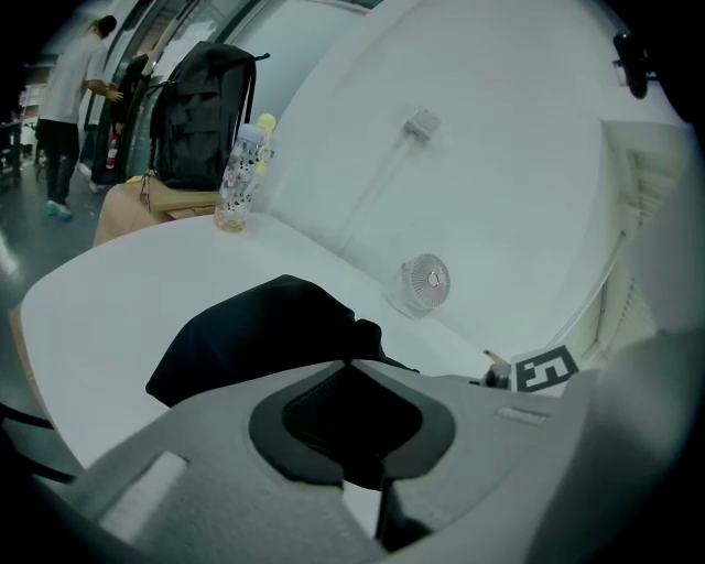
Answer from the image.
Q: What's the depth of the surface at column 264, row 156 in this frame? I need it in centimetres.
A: That's 24 cm.
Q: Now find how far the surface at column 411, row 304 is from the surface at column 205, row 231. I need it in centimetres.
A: I get 51 cm.
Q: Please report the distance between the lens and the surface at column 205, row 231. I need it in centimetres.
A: The depth is 26 cm.
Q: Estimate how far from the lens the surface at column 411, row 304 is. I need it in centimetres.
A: Estimated at 44 cm.
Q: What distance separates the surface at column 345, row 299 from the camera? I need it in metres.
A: I'd estimate 0.36 m.
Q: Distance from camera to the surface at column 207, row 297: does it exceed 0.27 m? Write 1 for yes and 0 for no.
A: 0
